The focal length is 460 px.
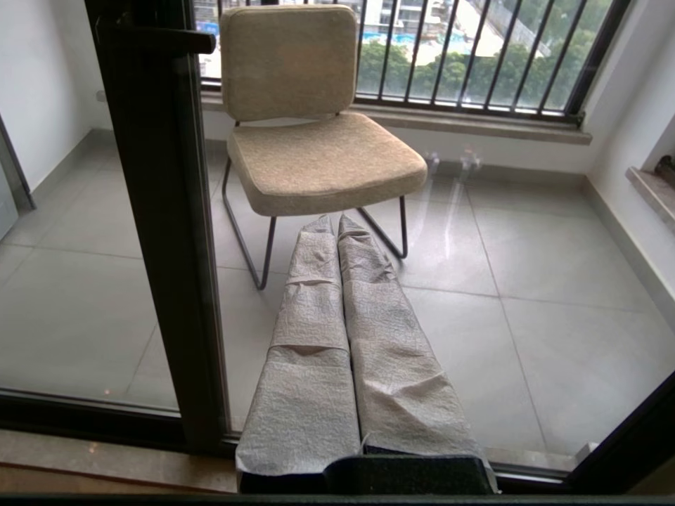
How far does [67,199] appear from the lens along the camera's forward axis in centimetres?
178.3

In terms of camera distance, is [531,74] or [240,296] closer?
[240,296]

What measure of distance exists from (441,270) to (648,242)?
0.795 metres

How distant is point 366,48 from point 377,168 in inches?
33.94

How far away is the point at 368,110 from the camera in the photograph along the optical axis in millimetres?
2145

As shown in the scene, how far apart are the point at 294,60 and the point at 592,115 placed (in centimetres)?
136.9

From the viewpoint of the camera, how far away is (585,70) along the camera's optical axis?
83.06 inches

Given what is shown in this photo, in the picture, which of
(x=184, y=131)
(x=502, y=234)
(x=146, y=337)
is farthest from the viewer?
(x=502, y=234)

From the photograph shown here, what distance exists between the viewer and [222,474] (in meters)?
1.079

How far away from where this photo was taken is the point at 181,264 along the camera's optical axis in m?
0.660

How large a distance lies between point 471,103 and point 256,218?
1.169m

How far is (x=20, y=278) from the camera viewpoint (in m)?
1.503

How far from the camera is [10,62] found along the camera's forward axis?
5.149 feet

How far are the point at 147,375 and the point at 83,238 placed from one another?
0.668 m

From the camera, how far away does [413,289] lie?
5.388ft

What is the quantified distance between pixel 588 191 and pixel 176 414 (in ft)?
6.479

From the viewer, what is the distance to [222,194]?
1.923 metres

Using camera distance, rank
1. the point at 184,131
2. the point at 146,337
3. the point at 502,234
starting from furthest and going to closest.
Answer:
the point at 502,234 > the point at 146,337 > the point at 184,131

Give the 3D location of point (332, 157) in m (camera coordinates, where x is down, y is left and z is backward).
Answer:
(-0.312, 0.020, -1.546)

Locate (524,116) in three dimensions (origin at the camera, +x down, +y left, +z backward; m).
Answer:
(-0.634, -0.867, -2.239)

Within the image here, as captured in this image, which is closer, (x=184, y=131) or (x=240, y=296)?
(x=184, y=131)

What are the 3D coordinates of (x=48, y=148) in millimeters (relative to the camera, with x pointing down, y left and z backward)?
(-436, 1203, -1825)
